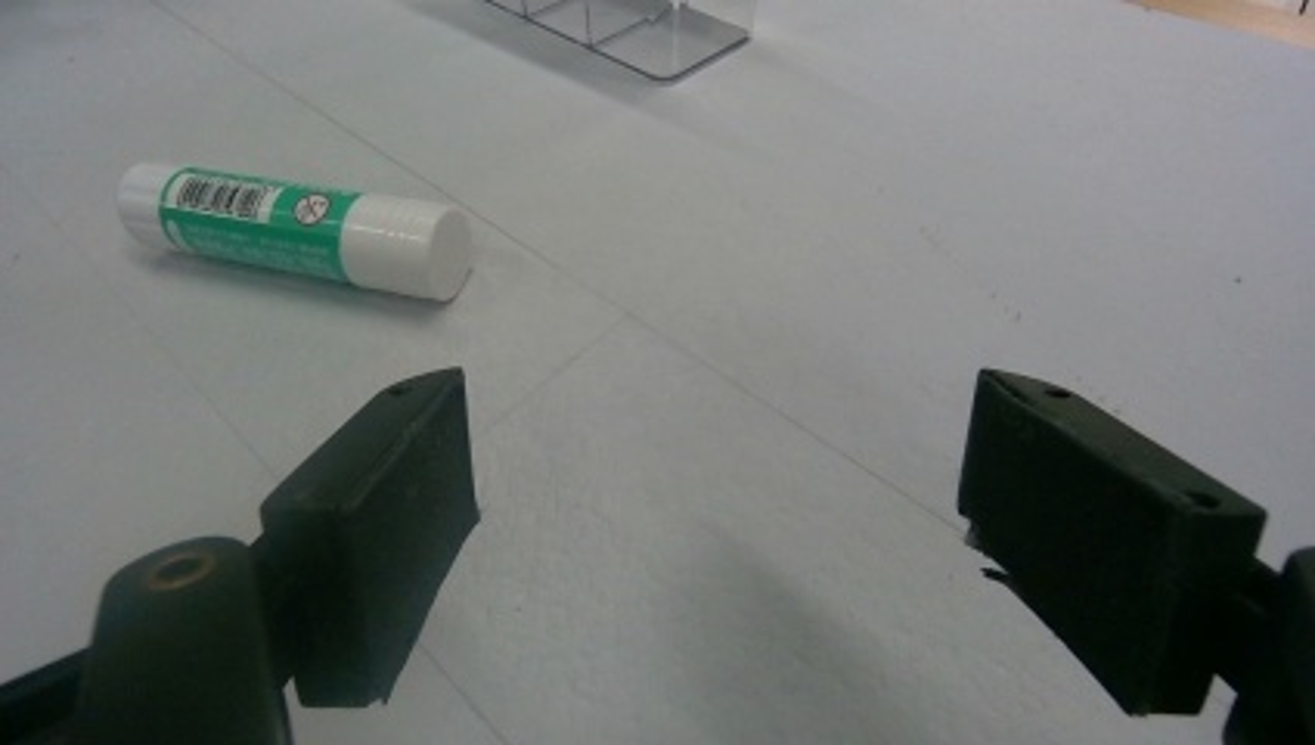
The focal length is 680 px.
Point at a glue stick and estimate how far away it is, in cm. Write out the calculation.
Location: (376, 240)
Opposite edges: (120, 199), (469, 257)
Size in pixels = √((469 - 120)² + (257 - 199)²) = 354 px
Real size ≈ 9.8 cm
Distance = focal length · real size / size in pixels = 680 · 9.8 / 354 = 18.8 cm
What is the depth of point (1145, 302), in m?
0.19
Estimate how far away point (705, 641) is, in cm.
13.3
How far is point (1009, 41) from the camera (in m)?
0.29
